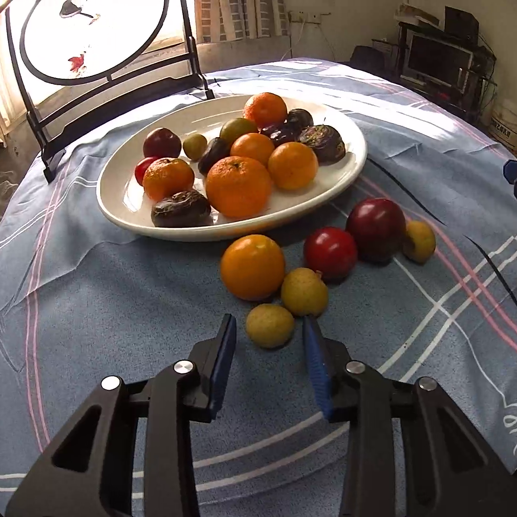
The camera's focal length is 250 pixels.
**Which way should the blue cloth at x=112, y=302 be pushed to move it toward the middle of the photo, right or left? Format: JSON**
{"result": "right"}

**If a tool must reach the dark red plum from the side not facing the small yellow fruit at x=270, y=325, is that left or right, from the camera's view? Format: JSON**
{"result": "right"}

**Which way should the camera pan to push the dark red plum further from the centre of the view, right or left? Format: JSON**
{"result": "left"}

